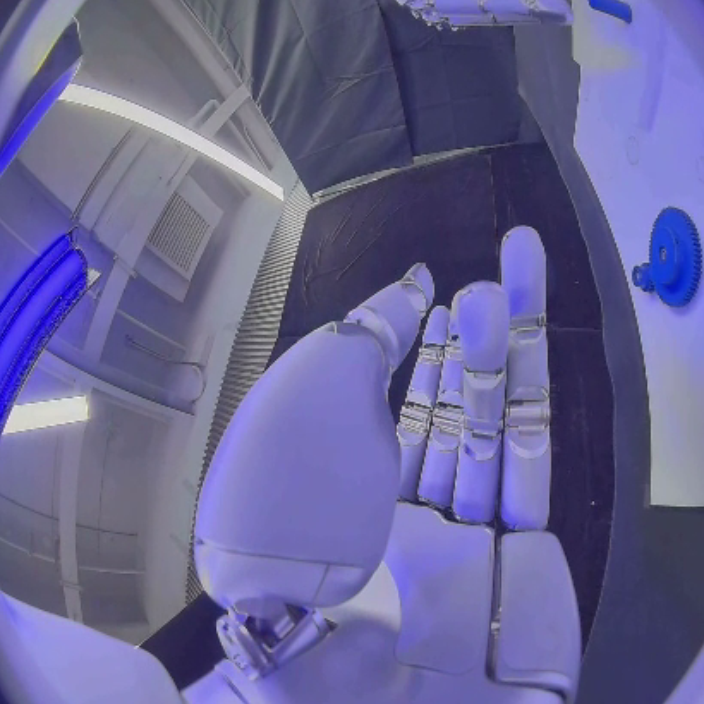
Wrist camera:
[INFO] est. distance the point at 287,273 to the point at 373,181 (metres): 0.636
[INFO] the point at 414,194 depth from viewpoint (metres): 0.990
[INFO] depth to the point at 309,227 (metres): 1.319
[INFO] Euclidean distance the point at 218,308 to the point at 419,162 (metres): 1.482
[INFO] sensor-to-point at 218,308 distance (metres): 1.521
